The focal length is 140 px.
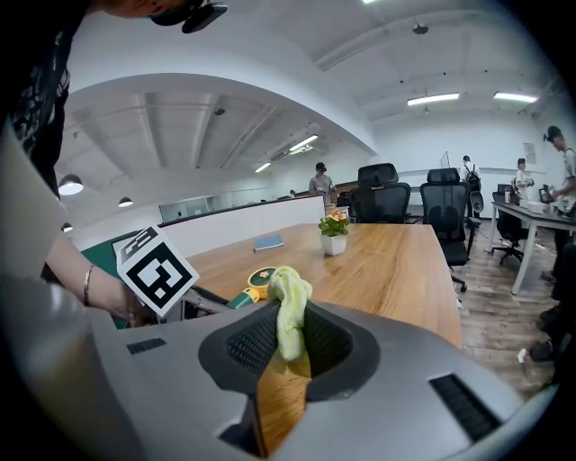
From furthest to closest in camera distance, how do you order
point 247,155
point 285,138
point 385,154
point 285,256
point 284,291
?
point 247,155
point 285,138
point 385,154
point 285,256
point 284,291

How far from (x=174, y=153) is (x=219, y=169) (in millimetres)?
2051

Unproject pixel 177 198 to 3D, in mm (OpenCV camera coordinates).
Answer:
(-4436, -1368, 4340)

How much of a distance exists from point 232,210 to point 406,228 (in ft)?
3.451

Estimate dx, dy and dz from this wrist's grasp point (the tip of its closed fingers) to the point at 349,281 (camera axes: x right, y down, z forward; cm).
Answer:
(14.2, 5.7, 18.1)

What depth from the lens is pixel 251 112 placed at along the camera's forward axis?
2797 mm

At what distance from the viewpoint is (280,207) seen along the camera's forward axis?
1.144m

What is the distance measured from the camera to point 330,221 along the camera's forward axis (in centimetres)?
41.8

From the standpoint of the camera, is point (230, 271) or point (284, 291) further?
point (230, 271)

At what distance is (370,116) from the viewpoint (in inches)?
120.26

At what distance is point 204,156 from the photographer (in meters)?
4.391

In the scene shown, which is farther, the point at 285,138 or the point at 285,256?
the point at 285,138

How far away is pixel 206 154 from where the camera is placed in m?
4.315

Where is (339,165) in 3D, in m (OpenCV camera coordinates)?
(1.868, -2.605, 4.704)

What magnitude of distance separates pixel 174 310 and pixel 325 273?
12.67 inches

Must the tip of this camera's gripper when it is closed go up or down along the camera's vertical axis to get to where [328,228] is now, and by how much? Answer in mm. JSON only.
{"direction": "up", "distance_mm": 69}

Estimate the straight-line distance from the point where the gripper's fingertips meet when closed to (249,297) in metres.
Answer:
0.167

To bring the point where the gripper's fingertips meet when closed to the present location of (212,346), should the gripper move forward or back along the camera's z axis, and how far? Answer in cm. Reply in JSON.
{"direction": "back", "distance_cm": 6.4}

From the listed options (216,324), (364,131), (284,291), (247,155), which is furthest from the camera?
(247,155)

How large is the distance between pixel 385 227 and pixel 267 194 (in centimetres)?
594.1

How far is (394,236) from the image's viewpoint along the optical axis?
1.653 feet

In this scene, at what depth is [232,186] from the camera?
5.648 m

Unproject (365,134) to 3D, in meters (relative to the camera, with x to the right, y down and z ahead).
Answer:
(2.043, -2.693, 2.940)

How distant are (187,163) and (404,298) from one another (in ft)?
22.315

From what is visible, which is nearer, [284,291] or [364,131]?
[284,291]

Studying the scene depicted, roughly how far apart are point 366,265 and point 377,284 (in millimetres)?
91

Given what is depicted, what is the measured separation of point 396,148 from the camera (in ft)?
10.297
